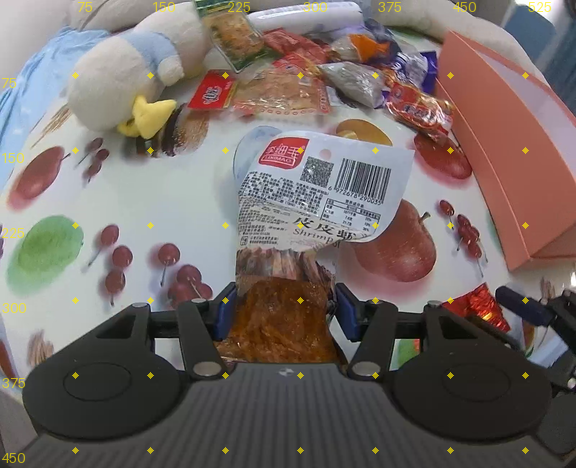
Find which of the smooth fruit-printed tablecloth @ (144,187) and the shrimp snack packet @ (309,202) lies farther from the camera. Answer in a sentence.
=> Given the smooth fruit-printed tablecloth @ (144,187) and the shrimp snack packet @ (309,202), the farther one from the lens is the smooth fruit-printed tablecloth.
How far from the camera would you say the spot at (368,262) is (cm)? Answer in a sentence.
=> The spot at (368,262) has a depth from the camera of 20 cm.
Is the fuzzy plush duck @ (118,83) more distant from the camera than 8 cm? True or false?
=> True
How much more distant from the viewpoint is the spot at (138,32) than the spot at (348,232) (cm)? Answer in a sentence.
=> From the camera, the spot at (138,32) is more distant than the spot at (348,232) by 6 cm.
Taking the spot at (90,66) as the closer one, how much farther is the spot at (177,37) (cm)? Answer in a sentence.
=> The depth offset of the spot at (177,37) relative to the spot at (90,66) is 6 cm.
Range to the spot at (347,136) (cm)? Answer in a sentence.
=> By my estimate, the spot at (347,136) is 28 cm from the camera.
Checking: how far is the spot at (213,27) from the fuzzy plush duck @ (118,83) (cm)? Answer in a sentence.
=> Between the spot at (213,27) and the fuzzy plush duck @ (118,83), the distance is 15 cm.
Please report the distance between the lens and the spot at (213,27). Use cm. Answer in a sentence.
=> The photo places the spot at (213,27) at a depth of 26 cm.
